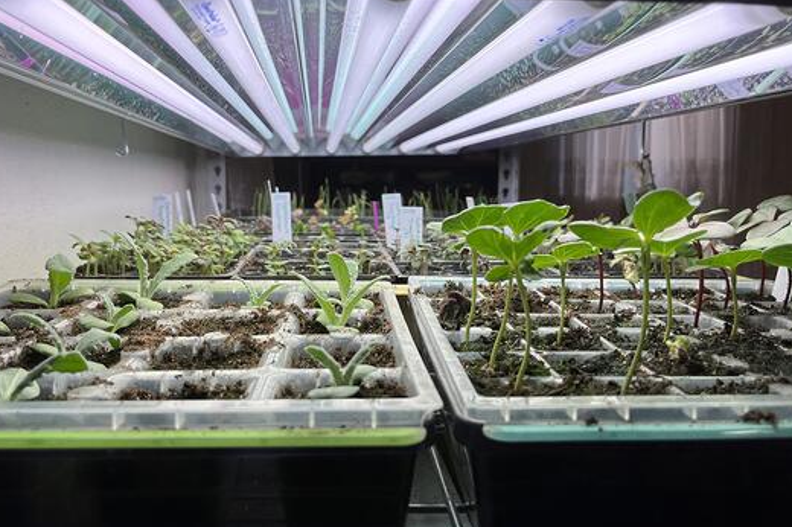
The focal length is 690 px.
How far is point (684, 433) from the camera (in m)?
0.301
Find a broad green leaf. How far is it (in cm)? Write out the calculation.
Position in the image: (728, 259)
Edge pixels: (690, 268), (760, 255)
Apparent size = sqrt((760 - 690)^2 + (268 - 255)^2) = 71 px
Real size ≈ 4.1 cm
Distance from the camera = focal length * real size / apparent size = 690 * 4.1 / 71 = 39.8 cm
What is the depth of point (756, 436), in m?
0.302
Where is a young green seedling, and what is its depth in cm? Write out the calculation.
Position in the image: (643, 242)
Edge pixels: (620, 393), (648, 192)
Apparent size = sqrt((648 - 620)^2 + (393 - 192)^2) = 203 px
Real size ≈ 9.7 cm
Distance from the camera = focal length * real size / apparent size = 690 * 9.7 / 203 = 33.0 cm
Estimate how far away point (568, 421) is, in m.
0.307
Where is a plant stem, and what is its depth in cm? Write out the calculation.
Position in the image: (643, 319)
Edge pixels: (625, 393), (649, 250)
Apparent size = sqrt((649 - 625)^2 + (393 - 250)^2) = 145 px
Real size ≈ 7.5 cm
Distance from the camera = focal length * real size / apparent size = 690 * 7.5 / 145 = 35.7 cm
